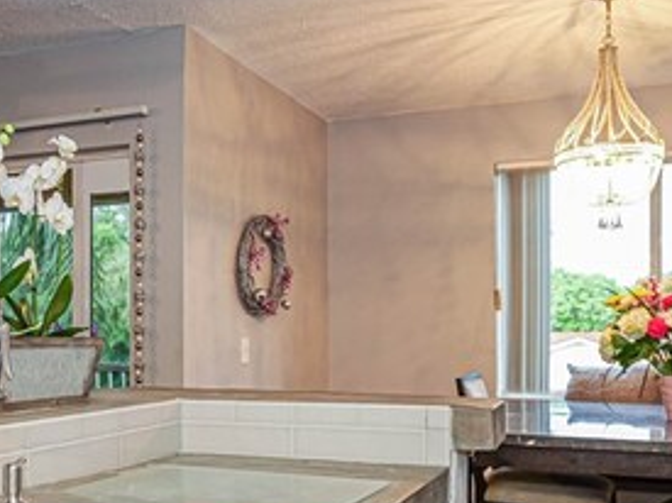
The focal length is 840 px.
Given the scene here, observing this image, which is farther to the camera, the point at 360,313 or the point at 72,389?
the point at 360,313

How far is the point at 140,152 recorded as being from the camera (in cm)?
336

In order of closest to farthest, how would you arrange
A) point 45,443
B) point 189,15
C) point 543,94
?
point 45,443 < point 189,15 < point 543,94

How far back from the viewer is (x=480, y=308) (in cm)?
457

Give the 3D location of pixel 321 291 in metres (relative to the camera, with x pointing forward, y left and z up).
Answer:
(4.71, 0.09, -0.23)

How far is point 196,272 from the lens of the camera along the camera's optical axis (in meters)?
3.35

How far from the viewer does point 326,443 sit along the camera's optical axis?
177 cm

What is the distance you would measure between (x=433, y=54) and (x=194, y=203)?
1238mm

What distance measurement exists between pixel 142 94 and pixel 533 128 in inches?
82.9

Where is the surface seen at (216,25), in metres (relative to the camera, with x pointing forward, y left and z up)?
(3.36, 0.48, 0.87)

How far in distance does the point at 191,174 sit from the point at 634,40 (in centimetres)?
191

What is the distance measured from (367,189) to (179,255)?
5.68 ft

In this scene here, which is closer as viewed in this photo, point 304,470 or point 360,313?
point 304,470

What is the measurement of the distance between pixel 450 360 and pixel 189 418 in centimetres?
287

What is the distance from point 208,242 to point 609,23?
172 cm

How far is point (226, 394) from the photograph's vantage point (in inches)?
75.5

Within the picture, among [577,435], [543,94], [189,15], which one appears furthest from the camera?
[543,94]

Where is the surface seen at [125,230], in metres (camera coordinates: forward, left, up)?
(3.40, 0.87, 0.08)

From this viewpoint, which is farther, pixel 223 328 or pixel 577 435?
pixel 223 328

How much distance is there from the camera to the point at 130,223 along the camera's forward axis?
11.1ft

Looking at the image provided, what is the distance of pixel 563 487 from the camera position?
3.22 m

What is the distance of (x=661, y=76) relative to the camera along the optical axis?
13.9 feet

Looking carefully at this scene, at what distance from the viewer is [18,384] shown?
5.10 ft
